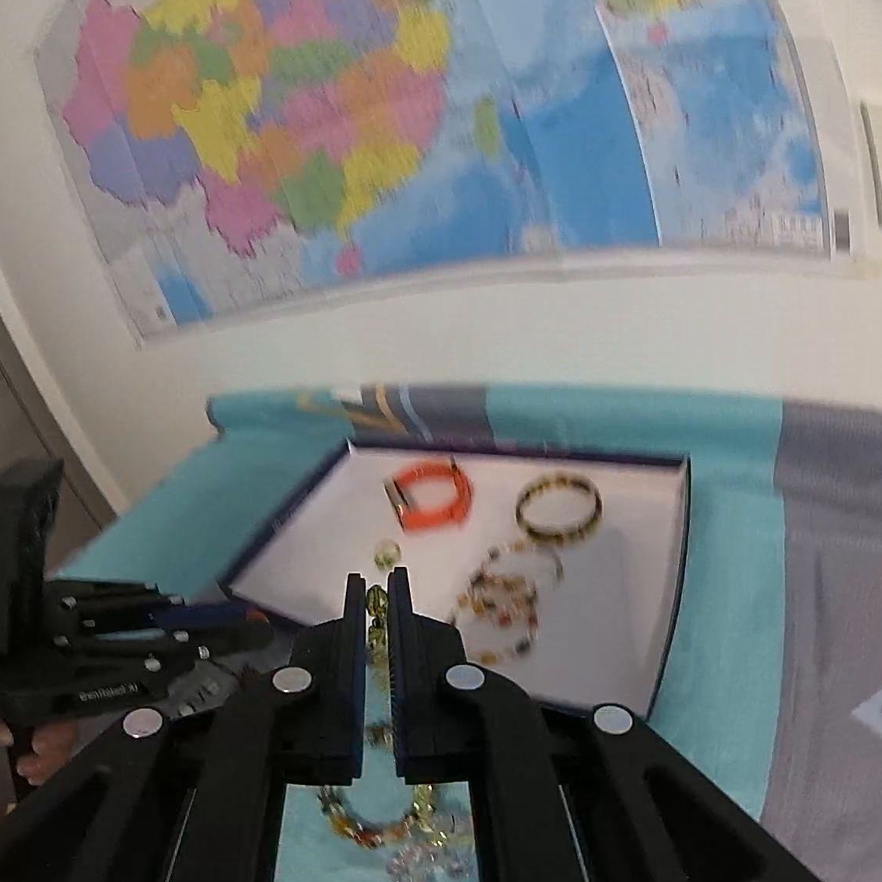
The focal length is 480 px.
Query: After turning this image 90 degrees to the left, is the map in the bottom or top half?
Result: bottom
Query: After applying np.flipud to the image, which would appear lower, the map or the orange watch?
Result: the map
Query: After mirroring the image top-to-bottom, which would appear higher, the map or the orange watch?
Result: the orange watch
